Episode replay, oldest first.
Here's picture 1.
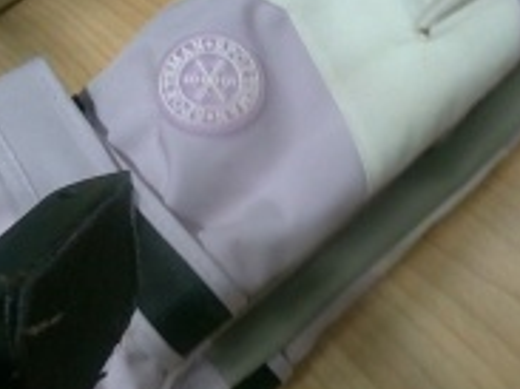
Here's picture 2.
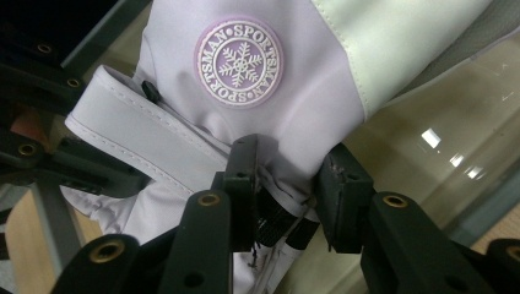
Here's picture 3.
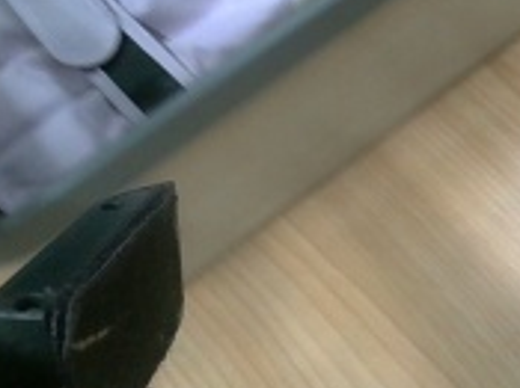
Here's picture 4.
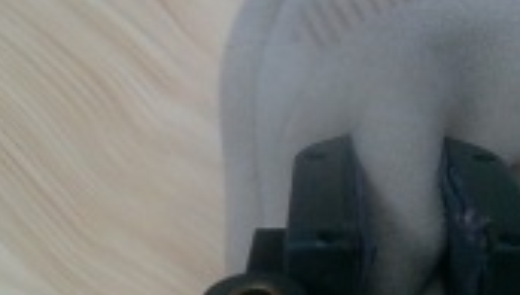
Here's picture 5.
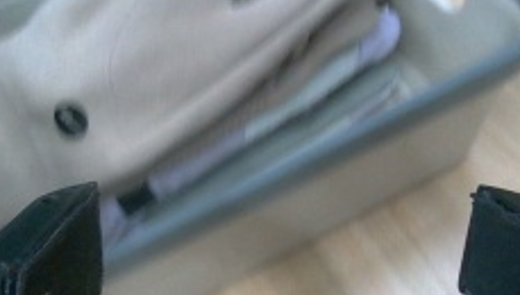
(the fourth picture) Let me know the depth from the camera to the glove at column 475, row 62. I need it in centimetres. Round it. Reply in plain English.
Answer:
The distance from the camera to the glove at column 475, row 62 is 11 centimeters.
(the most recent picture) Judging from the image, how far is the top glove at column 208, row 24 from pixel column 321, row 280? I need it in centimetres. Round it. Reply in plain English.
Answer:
Going straight from the top glove at column 208, row 24 to pixel column 321, row 280 covers 13 centimeters.
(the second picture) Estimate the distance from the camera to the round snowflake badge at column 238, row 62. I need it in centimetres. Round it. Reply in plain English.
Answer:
From the lens, the round snowflake badge at column 238, row 62 is about 9 centimeters away.
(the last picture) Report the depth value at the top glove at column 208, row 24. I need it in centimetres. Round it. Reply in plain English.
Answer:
The distance between the camera and the top glove at column 208, row 24 comes out to 20 centimeters.
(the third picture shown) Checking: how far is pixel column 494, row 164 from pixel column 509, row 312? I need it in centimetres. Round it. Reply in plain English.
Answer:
A string stretched from pixel column 494, row 164 to pixel column 509, row 312 would measure 6 centimeters.
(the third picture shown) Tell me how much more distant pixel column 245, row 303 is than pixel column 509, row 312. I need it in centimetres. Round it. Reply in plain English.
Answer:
The difference in camera distance, pixel column 245, row 303 minus pixel column 509, row 312, is 4 centimeters.
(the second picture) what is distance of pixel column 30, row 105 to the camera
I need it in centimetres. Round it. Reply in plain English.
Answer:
The estimated depth of pixel column 30, row 105 from the camera is 13 centimeters.
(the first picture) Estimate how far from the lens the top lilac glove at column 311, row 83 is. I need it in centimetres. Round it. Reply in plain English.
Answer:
The z-distance from the camera to the top lilac glove at column 311, row 83 is 17 centimeters.
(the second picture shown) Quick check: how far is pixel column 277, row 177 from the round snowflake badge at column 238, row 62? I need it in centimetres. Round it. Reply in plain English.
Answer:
A string stretched from pixel column 277, row 177 to the round snowflake badge at column 238, row 62 would measure 4 centimeters.
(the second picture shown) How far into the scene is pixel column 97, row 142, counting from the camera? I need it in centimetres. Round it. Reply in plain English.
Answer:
The range from the camera to pixel column 97, row 142 is 11 centimeters.
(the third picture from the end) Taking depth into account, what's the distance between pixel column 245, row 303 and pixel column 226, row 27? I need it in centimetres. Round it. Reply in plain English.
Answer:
Going straight from pixel column 245, row 303 to pixel column 226, row 27 covers 10 centimeters.
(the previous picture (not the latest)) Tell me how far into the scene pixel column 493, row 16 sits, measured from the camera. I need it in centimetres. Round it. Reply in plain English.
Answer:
Pixel column 493, row 16 lies at roughly 11 centimeters from the camera.
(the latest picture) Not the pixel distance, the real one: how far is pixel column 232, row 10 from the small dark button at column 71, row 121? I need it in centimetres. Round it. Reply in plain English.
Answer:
The distance from pixel column 232, row 10 to the small dark button at column 71, row 121 is 8 centimeters.
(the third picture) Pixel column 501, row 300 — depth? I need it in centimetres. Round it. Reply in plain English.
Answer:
Pixel column 501, row 300 is at a depth of 21 centimeters.
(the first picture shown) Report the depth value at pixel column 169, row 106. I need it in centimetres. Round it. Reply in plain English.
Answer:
Looking through the camera, pixel column 169, row 106 is about 17 centimeters away.
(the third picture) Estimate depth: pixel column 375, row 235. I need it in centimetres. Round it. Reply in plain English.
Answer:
The z-distance from the camera to pixel column 375, row 235 is 24 centimeters.
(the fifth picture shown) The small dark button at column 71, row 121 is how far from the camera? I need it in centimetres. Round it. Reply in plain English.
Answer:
Along the camera's viewing axis, the small dark button at column 71, row 121 is 20 centimeters out.
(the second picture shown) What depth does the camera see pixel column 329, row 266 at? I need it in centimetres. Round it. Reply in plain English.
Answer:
In camera coordinates, pixel column 329, row 266 has a depth of 15 centimeters.
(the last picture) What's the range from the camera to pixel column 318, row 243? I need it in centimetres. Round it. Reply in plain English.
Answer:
The image puts pixel column 318, row 243 at a depth of 25 centimeters.
